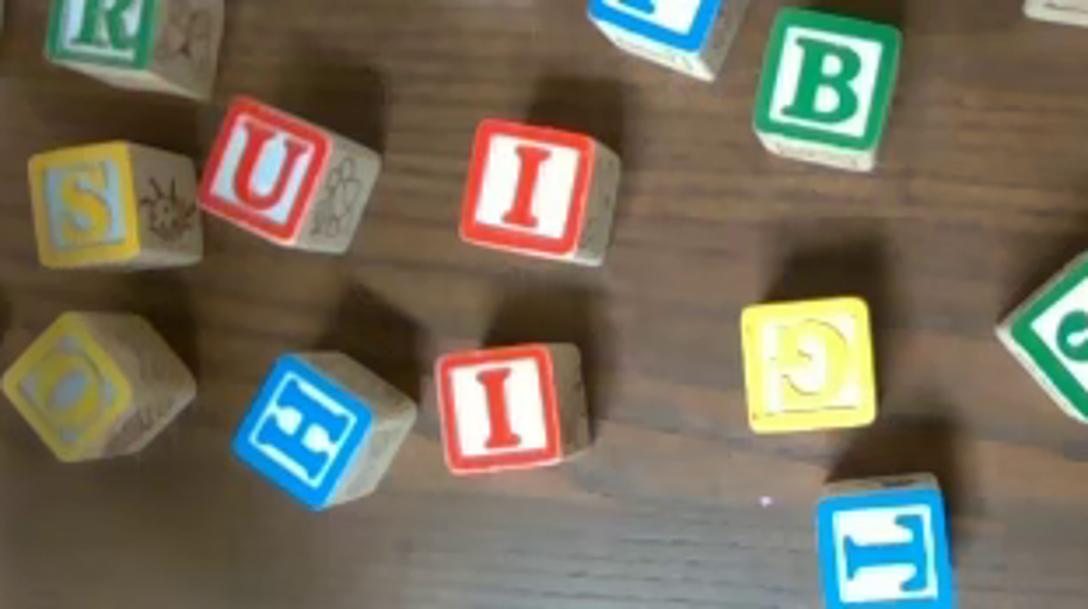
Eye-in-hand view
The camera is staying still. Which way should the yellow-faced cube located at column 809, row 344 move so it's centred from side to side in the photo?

left

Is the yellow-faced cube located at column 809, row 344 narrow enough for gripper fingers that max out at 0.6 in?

no

